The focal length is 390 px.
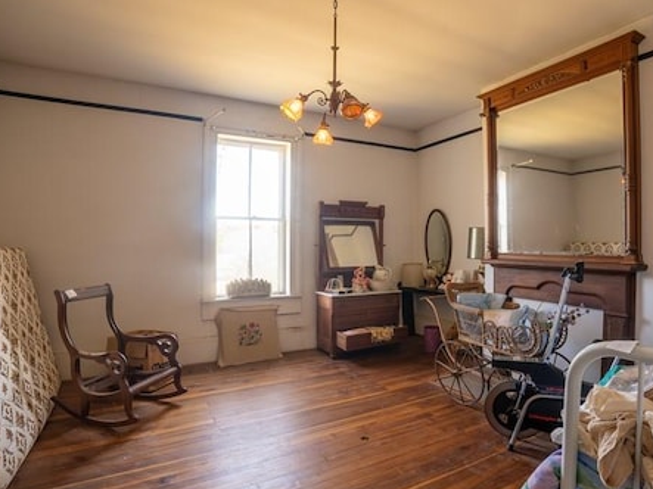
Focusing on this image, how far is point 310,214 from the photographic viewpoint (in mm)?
4680

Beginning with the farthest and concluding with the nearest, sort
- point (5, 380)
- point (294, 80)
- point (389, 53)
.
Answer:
point (294, 80) > point (389, 53) > point (5, 380)

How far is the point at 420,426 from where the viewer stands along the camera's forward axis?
8.62ft

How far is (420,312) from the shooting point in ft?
16.6

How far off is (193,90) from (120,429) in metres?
3.17

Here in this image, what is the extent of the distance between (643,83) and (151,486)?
13.1 ft

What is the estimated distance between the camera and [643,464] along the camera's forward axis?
0.92 m

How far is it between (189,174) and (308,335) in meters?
2.23

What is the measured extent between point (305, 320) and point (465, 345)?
75.4 inches

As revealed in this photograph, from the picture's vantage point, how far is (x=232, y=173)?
4425 millimetres

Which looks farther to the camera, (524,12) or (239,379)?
(239,379)

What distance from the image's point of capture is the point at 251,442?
2514 mm

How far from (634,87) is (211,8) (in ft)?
9.79

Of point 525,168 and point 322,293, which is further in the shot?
point 322,293

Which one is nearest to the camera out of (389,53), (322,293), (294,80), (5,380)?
(5,380)

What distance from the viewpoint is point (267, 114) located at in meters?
4.48

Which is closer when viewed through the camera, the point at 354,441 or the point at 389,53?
the point at 354,441

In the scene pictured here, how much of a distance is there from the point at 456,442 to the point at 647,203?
211cm

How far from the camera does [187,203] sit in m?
4.16

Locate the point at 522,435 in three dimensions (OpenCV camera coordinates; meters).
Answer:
(1.31, 1.27, 2.45)

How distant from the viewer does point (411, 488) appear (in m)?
1.95

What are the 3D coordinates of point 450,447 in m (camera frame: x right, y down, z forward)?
(0.78, 1.27, 2.34)

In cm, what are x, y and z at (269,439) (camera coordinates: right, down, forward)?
(-36, 127, 254)
